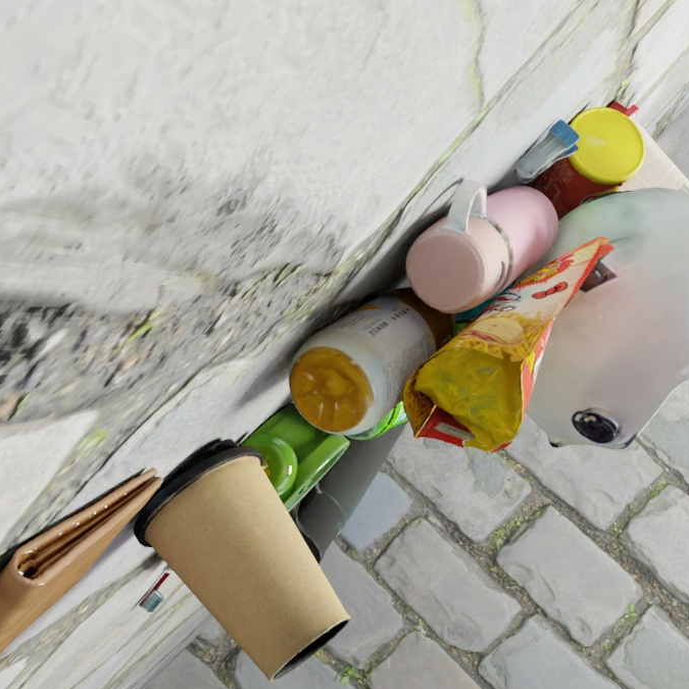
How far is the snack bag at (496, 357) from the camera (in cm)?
64.8
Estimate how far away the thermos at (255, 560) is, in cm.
58.5
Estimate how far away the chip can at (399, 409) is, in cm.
79.6
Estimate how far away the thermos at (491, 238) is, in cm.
67.3
